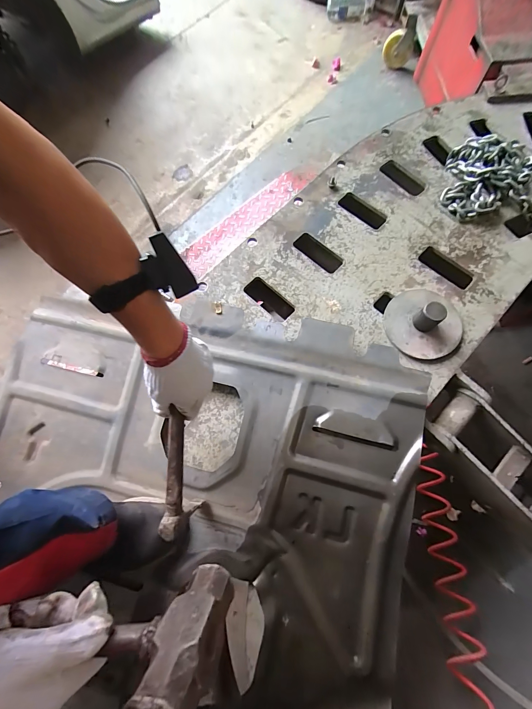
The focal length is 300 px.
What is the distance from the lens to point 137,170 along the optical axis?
4.657 ft

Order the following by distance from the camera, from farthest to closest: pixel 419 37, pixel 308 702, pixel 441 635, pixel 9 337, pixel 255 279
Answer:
pixel 419 37
pixel 9 337
pixel 441 635
pixel 255 279
pixel 308 702

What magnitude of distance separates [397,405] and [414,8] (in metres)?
2.148

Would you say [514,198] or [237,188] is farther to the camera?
[237,188]

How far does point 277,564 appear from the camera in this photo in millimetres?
476

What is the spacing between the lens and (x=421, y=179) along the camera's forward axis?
707mm

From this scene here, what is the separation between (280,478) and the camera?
50.3 cm

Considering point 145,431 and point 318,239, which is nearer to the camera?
point 145,431

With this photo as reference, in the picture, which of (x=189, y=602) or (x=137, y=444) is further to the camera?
(x=137, y=444)

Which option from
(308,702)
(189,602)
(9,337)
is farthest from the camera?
(9,337)

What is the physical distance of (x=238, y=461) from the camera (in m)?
0.512

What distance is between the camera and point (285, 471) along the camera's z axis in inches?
19.85

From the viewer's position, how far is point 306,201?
0.702 meters

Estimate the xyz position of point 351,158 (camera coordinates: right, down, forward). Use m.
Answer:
(0.206, -0.477, 0.732)

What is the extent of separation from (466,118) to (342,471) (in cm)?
92.3

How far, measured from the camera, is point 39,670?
0.243 m

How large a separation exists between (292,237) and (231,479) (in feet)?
1.664

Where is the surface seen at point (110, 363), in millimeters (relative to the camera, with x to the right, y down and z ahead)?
(-301, 16, 576)

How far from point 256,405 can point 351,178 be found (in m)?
0.582

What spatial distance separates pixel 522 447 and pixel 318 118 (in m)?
1.678

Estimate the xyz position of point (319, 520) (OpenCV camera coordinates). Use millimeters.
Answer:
(84, 265, 488)

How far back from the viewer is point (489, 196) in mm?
651

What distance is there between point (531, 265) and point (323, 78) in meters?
1.657
